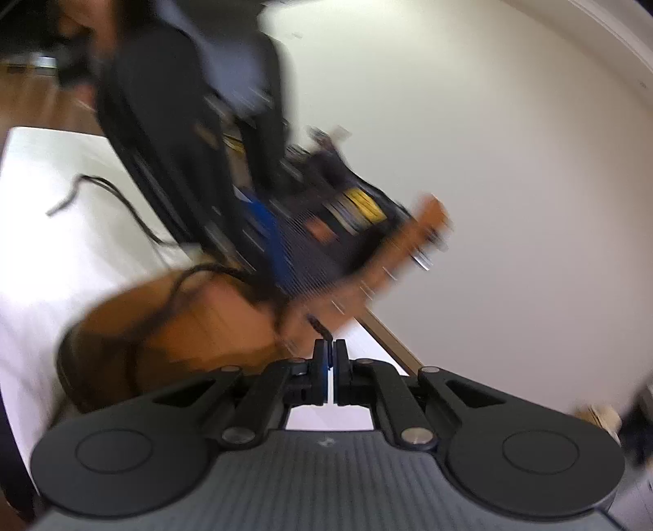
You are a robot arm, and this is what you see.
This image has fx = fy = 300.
The picture puts the surface at (497, 287) at a depth of 1.5 metres.
distance from the surface at (570, 396) to the surface at (304, 53) is roughly 3.0 metres
Checking the surface at (305, 57) against the surface at (490, 130), the one with less depth is the surface at (490, 130).
